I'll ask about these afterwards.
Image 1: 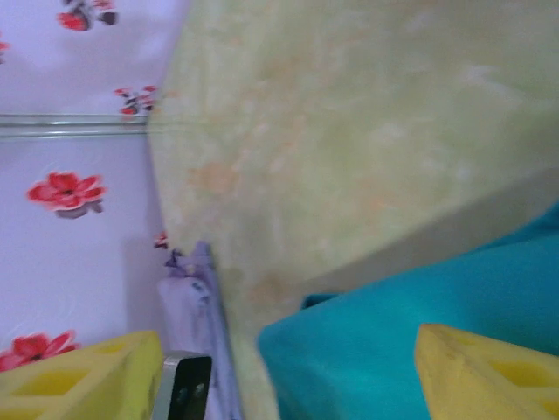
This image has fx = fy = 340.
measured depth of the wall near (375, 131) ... 16.2 centimeters.
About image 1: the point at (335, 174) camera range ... 19.1 centimeters.
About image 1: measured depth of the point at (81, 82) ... 51.1 centimeters.
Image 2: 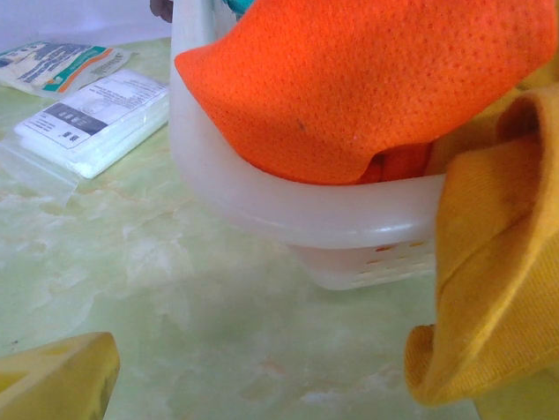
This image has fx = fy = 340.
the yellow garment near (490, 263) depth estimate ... 6.0 centimeters.
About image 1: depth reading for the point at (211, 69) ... 32.3 centimeters.
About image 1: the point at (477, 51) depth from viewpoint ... 11.7 centimeters.
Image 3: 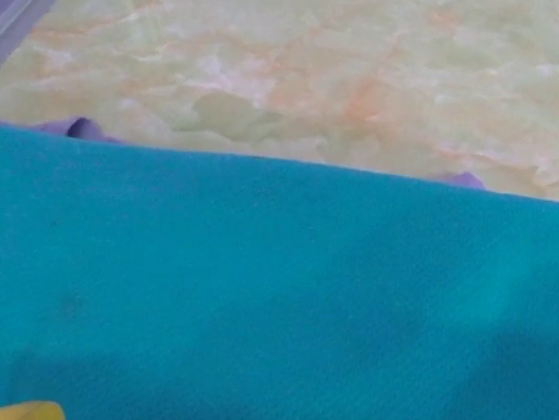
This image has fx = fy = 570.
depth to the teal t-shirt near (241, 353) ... 12.7 centimeters.
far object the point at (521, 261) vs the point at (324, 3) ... The point at (324, 3).
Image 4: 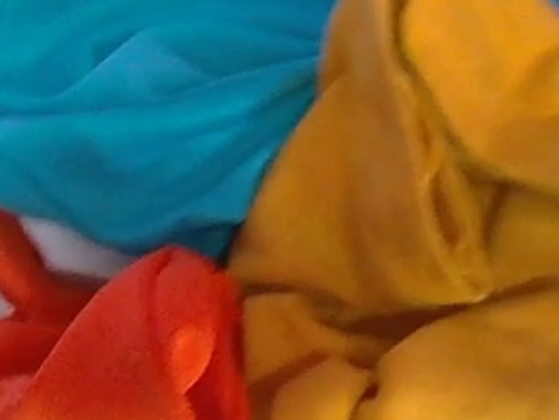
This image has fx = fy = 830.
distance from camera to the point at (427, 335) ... 17.1 centimeters.
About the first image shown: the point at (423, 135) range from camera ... 14.1 centimeters.
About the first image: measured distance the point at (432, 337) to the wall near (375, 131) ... 10.5 centimeters.
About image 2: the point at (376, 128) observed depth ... 7.5 centimeters.
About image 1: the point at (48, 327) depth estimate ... 55.3 centimeters.
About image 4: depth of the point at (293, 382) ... 16.8 centimeters.
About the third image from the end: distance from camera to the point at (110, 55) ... 33.3 centimeters.
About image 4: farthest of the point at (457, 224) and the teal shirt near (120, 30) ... The teal shirt near (120, 30).
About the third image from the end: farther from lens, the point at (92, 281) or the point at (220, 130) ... The point at (92, 281).
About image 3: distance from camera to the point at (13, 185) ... 16.2 centimeters.
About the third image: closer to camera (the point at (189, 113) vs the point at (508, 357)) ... The point at (508, 357).
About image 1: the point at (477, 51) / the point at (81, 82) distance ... 56.0 centimeters.
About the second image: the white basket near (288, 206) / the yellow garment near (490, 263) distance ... 4.2 centimeters.
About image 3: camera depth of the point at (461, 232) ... 13.9 centimeters.
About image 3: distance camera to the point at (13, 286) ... 14.2 centimeters.
